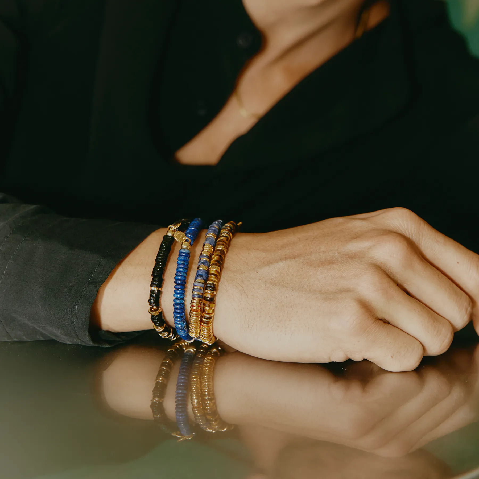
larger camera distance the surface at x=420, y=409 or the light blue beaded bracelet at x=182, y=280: The light blue beaded bracelet at x=182, y=280
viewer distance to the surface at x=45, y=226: 0.371 metres
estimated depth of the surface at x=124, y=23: 0.448 metres
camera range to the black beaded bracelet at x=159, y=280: 0.336 metres
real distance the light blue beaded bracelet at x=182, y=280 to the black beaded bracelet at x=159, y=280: 0.012 metres
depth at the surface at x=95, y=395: 0.297 metres
